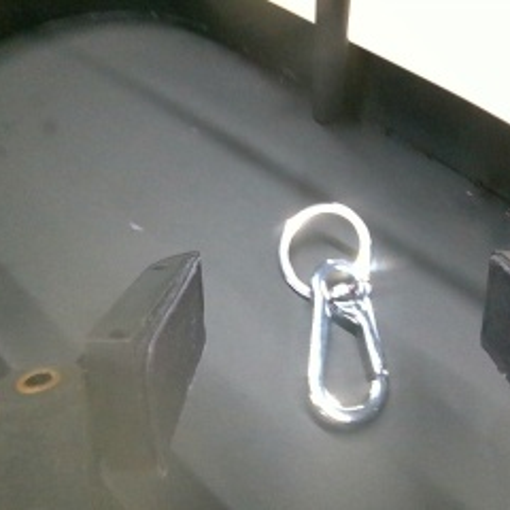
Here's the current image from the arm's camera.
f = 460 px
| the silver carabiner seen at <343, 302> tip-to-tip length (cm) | 5.1 |
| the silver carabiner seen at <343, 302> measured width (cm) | 2.0 |
